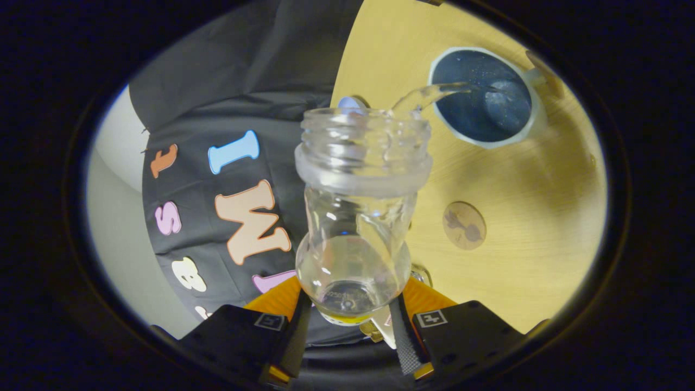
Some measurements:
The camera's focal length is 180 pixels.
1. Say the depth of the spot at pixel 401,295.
0.097 m
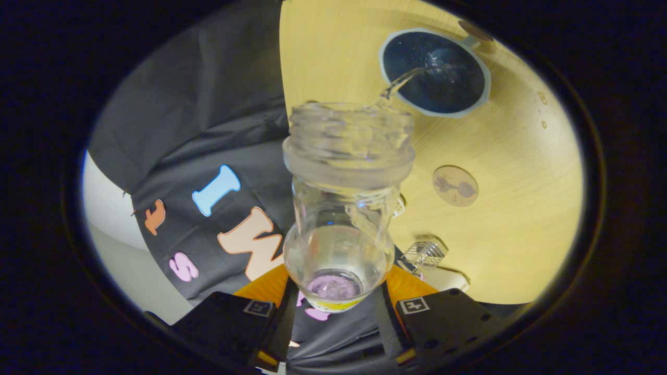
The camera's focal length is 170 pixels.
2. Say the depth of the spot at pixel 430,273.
0.431 m
